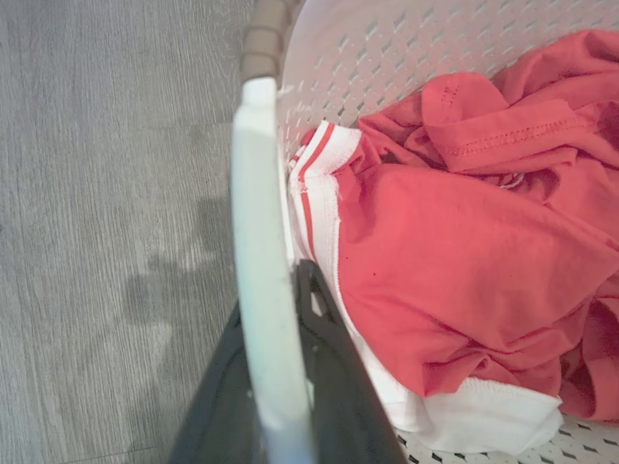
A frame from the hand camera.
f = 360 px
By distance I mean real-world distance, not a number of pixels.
The estimated distance from the point at (385,311) to the point at (502,212) is 7 cm.
In camera coordinates, the point at (385,311) has a depth of 17 cm.
The camera is separated from the point at (406,413) by 18 cm.
